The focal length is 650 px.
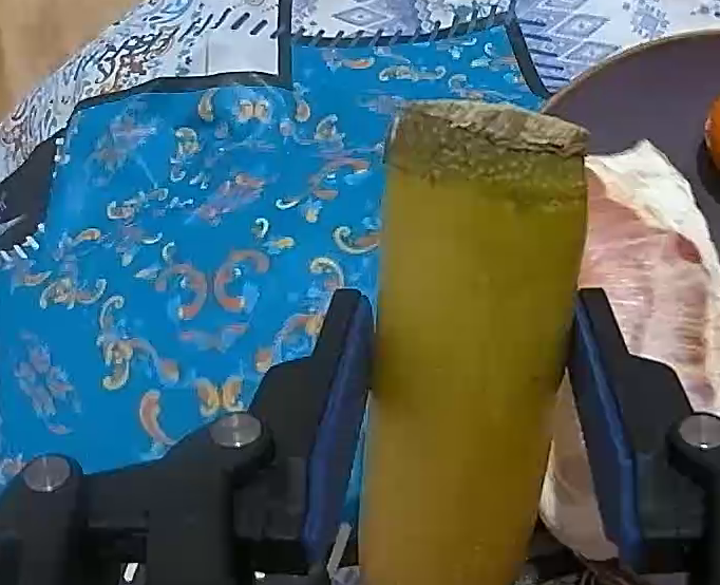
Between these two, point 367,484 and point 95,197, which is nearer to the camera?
point 367,484

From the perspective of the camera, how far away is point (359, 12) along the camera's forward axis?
31.6 centimetres

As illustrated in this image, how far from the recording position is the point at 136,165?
272 millimetres

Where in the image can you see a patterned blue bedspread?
[176, 203]

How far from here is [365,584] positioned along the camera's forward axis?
13.9 cm

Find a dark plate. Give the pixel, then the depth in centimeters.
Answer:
(641, 87), 18.8 centimeters

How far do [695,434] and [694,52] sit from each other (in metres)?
0.166

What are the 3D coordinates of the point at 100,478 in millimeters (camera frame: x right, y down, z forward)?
(-36, 27, 82)

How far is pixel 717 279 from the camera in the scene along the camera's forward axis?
0.148 metres

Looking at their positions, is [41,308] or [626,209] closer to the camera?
[626,209]

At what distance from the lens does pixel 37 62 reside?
1.208 feet

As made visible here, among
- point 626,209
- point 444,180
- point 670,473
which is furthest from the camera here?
point 626,209

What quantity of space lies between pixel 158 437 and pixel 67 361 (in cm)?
4.3

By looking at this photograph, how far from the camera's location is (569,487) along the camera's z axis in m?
0.130

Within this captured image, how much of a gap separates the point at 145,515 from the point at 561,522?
0.089m

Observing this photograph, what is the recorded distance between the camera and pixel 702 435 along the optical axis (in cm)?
7.5

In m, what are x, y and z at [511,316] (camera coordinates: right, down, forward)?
(0.023, 0.004, 0.100)

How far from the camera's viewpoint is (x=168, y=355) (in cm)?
19.1

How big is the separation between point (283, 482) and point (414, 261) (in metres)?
0.041
